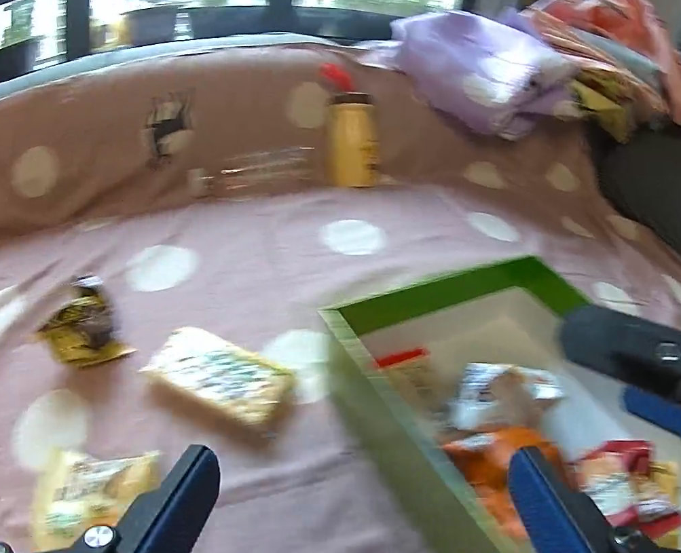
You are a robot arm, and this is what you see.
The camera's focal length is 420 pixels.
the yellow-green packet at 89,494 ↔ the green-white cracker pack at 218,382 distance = 11.7 centimetres
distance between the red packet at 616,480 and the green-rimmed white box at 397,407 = 14.2 centimetres
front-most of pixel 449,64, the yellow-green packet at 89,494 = the yellow-green packet at 89,494
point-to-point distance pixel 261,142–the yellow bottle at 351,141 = 12.5 centimetres
